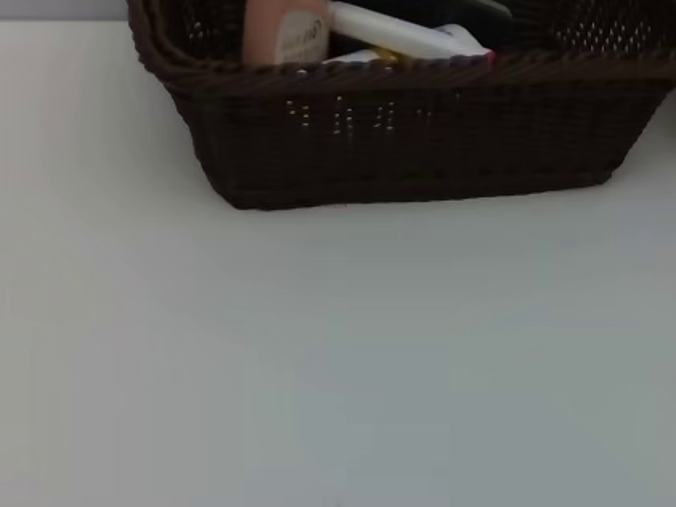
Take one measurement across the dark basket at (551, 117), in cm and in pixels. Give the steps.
Actual size ≈ 25.4 cm
Opposite edges: (172, 95), (665, 95)
Apparent size = 665 − 172 = 493 px
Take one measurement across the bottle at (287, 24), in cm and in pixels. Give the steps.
Actual size ≈ 4.5 cm
Opposite edges: (244, 24), (328, 24)
Apparent size = 328 − 244 = 84 px
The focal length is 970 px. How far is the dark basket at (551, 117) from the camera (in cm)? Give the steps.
Distance from the camera = focal length × actual size / apparent size = 970 × 25.4 / 493 = 50.0 cm
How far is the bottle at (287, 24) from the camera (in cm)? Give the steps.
Distance from the camera = focal length × actual size / apparent size = 970 × 4.5 / 84 = 52.0 cm
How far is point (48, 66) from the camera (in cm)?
58.8
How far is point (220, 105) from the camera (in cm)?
45.3
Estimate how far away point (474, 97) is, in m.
0.492
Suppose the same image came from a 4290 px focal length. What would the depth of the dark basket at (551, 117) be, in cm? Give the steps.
Distance from the camera = focal length × actual size / apparent size = 4290 × 25.4 / 493 = 221.0 cm
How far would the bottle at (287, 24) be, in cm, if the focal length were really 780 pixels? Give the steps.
Distance from the camera = focal length × actual size / apparent size = 780 × 4.5 / 84 = 41.8 cm
